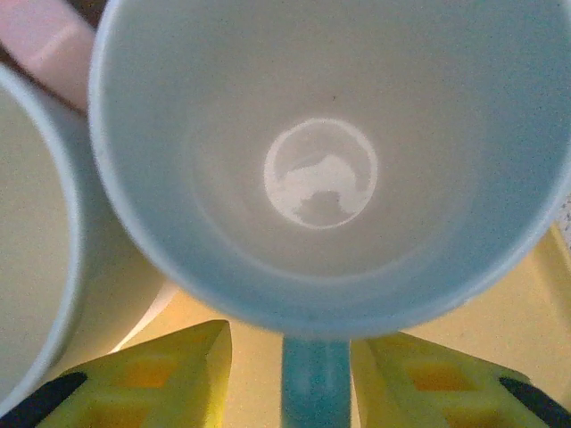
### Tell me the distance from the viewpoint to the point at 388,300.
Options: 13.6 inches | 7.5 inches | 4.1 inches | 2.3 inches
2.3 inches

### Tell me the distance from the viewpoint to the point at 107,315.
Options: 4.3 inches | 2.9 inches
2.9 inches

### Tell me the distance from the viewpoint to the point at 176,92.
Options: 2.9 inches | 1.5 inches | 5.8 inches
2.9 inches

### Tell me the distance from the viewpoint to the point at 41,359.
Options: 5.0 inches | 1.1 inches | 2.4 inches
2.4 inches

